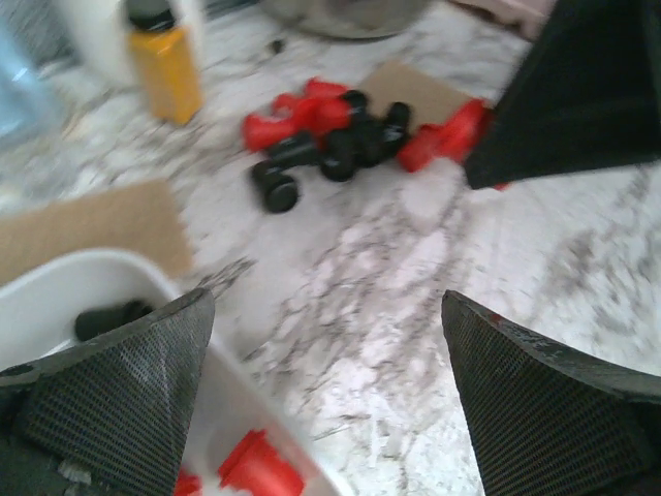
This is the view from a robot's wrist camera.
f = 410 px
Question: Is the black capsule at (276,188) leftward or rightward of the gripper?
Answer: Left

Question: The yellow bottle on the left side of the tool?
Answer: Yes

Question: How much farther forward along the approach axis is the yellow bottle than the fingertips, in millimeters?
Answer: 256 mm

